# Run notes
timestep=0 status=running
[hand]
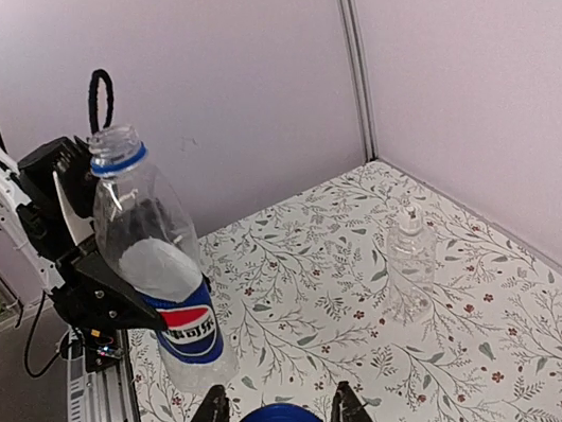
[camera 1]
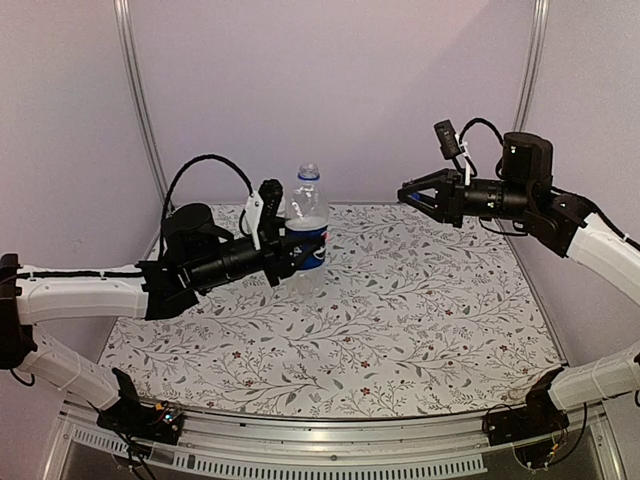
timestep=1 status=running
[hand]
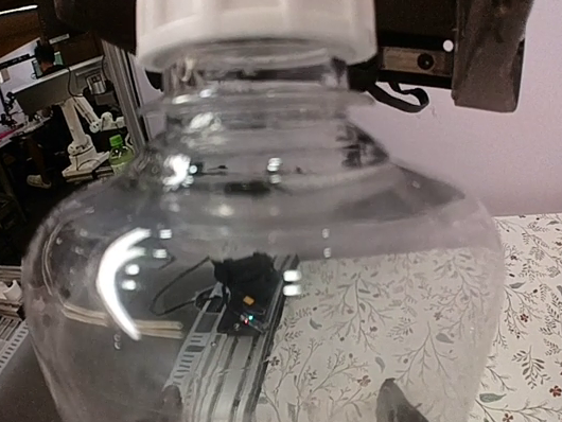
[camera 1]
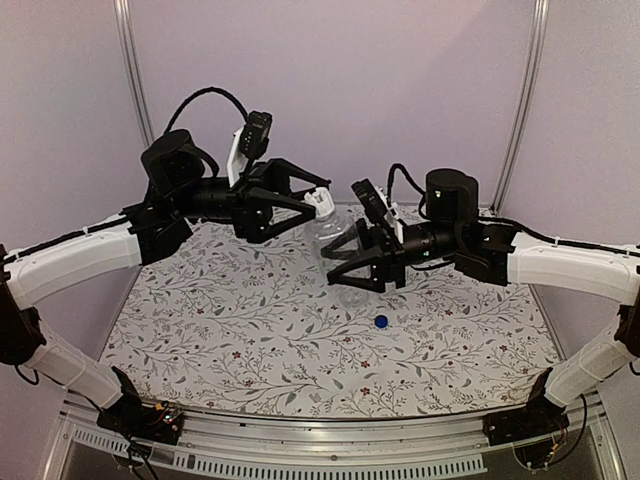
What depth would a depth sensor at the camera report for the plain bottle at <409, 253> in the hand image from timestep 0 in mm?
Its depth is about 444 millimetres.

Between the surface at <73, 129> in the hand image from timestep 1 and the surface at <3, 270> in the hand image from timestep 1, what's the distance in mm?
roughly 620 millimetres

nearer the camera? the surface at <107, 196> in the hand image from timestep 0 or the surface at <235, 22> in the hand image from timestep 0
The surface at <107, 196> in the hand image from timestep 0, it seems.

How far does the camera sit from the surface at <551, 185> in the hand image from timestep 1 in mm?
Estimated at 634 millimetres.

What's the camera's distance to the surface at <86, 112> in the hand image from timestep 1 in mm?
1110 millimetres or so.

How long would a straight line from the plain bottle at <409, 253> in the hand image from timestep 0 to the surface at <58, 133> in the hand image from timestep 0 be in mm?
That's roughly 690 millimetres.

